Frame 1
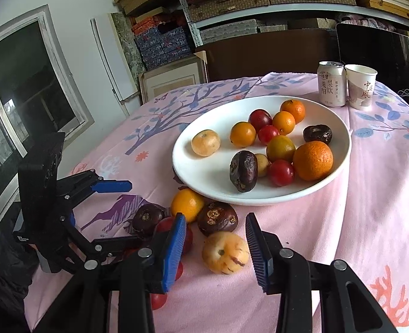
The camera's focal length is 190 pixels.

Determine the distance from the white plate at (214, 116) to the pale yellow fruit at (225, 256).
26.3 cm
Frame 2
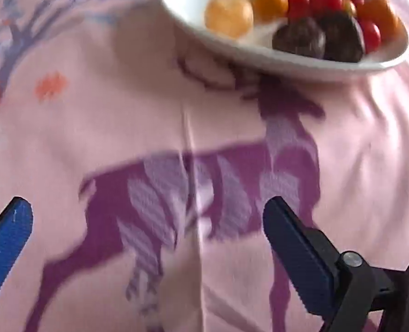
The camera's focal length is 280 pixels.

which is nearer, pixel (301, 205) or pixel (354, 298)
pixel (354, 298)
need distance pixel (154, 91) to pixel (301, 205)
12.4 cm
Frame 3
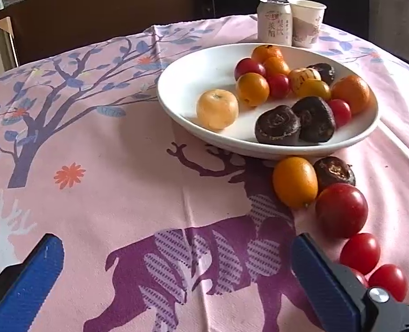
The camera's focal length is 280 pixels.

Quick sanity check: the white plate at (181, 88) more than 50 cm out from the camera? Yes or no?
no
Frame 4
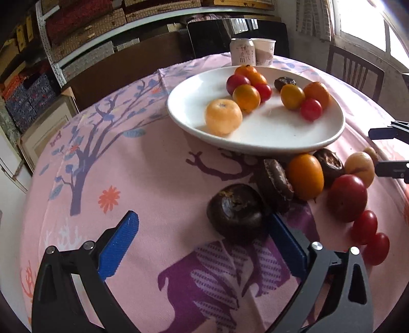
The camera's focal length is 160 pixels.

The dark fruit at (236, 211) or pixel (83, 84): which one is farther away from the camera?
pixel (83, 84)
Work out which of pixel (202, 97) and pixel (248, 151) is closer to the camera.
pixel (248, 151)
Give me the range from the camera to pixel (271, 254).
9.8 cm
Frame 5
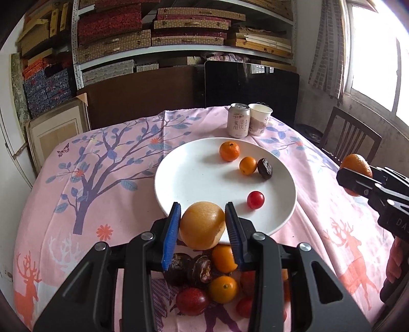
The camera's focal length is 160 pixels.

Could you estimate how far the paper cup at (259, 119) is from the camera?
41.1 cm
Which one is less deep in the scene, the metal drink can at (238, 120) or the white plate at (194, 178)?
the white plate
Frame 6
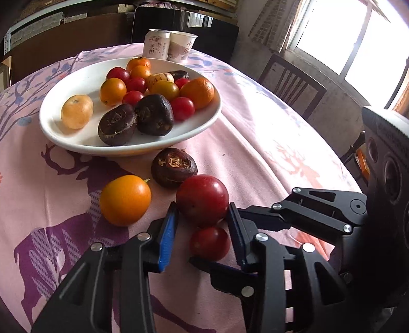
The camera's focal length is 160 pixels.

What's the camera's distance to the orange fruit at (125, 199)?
9.4 cm
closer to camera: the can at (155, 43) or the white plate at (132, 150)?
the white plate
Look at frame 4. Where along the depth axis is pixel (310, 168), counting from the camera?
10.2 cm
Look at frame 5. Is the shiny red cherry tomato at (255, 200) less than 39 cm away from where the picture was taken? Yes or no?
yes
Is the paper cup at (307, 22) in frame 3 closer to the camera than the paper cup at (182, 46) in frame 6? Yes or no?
no
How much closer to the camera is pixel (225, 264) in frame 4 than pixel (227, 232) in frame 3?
9.8 cm
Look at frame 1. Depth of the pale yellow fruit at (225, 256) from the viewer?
13.8 cm
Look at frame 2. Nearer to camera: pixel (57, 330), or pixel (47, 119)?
pixel (57, 330)
